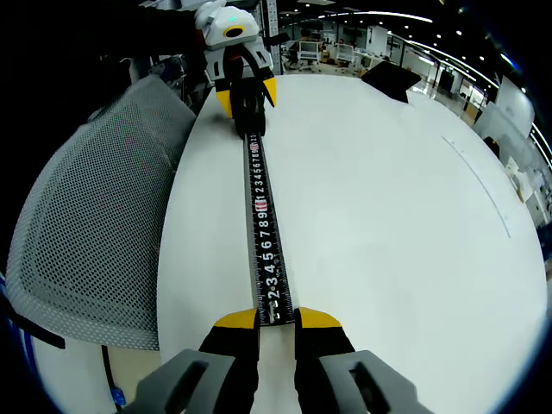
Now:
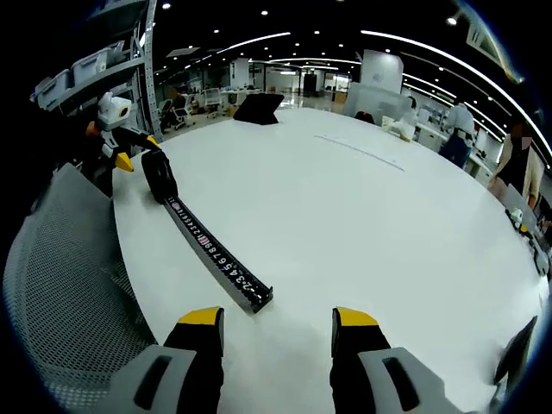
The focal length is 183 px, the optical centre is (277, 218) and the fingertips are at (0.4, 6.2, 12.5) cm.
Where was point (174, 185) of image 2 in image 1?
[262, 123]
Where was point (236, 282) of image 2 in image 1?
[265, 283]
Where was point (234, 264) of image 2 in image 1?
[276, 257]
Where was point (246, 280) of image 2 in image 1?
[276, 287]
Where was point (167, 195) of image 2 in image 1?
[250, 131]
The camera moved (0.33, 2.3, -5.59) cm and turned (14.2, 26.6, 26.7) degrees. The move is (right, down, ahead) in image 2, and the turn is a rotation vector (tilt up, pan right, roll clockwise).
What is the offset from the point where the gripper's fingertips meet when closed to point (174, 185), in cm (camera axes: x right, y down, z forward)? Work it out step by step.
Match in image 1: (262, 123)
Lens distortion: too large to triangulate
Depth: about 27.1 cm
Right of the camera: about -17.4 cm
Down from the camera: about -5.5 cm
Offset = (right, down, depth) - fingertips = (-17.4, -5.5, 27.1) - (0.4, 6.2, 12.5) = (-17.8, -11.7, 14.6) cm
Between the fingers? no
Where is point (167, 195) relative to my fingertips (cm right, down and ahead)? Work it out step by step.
Match in image 1: (250, 131)
Lens distortion: too large to triangulate
Depth: about 26.6 cm
Right of the camera: about -18.4 cm
Down from the camera: about -3.8 cm
Offset = (right, down, depth) - fingertips = (-18.4, -3.8, 26.6) - (0.4, 6.2, 12.5) = (-18.8, -10.0, 14.1) cm
Between the fingers? no
